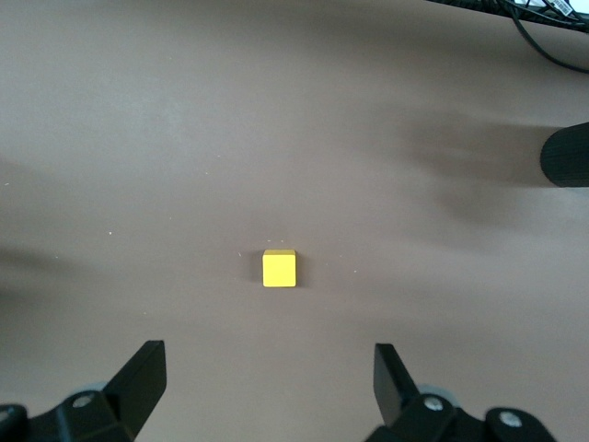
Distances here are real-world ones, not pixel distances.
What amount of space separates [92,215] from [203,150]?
0.217m

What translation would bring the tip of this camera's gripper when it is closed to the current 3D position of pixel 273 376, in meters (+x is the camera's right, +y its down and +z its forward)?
(-0.029, 0.205, 0.448)

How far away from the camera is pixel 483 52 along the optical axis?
0.550m

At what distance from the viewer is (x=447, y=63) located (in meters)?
0.552

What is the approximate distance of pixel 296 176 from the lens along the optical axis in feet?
1.888

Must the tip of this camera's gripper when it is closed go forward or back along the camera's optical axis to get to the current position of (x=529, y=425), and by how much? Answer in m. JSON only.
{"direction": "back", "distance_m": 0.071}

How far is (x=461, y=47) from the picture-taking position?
55.0cm

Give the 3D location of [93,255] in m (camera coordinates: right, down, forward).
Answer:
(-0.342, 0.056, 0.595)

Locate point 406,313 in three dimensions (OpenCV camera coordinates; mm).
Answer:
(184, 153, 597)

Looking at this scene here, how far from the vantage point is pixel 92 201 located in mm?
585

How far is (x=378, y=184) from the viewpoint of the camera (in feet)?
1.885

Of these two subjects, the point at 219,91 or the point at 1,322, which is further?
the point at 1,322

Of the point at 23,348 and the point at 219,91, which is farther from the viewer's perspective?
the point at 23,348

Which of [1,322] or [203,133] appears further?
[1,322]

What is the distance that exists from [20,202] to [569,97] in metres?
0.903

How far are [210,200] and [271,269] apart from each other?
15.3 centimetres

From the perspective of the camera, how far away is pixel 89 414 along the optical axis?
0.100 meters

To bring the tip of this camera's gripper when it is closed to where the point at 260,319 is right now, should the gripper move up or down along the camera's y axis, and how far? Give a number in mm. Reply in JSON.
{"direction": "down", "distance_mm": 103}

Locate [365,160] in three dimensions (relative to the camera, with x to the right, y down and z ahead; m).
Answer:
(0.110, -0.099, 0.571)

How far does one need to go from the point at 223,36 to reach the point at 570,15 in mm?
535

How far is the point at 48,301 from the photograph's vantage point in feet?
1.984

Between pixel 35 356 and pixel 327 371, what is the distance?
50.9 centimetres

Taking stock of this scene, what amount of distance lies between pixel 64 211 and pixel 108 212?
7.3 centimetres

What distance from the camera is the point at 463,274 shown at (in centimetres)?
58.8

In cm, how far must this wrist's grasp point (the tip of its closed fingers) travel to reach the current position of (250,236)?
43.0
